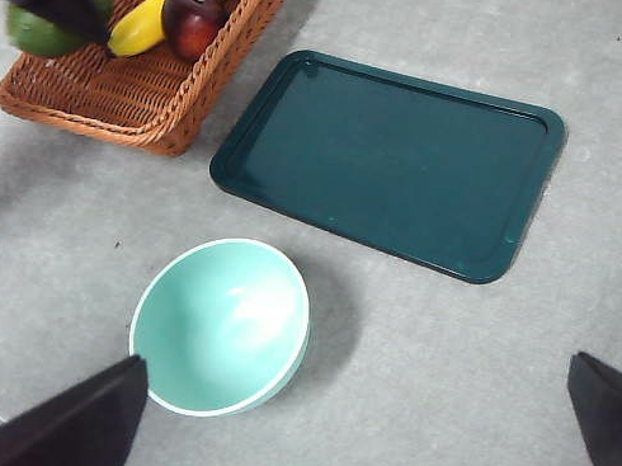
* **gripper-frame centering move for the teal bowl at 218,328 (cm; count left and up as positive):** [10, -15]
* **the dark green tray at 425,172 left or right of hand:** right
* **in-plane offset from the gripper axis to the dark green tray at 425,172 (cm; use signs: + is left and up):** [-5, -5]
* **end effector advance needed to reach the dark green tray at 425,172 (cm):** 34
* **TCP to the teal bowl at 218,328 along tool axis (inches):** 10
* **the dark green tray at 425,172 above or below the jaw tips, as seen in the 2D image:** above
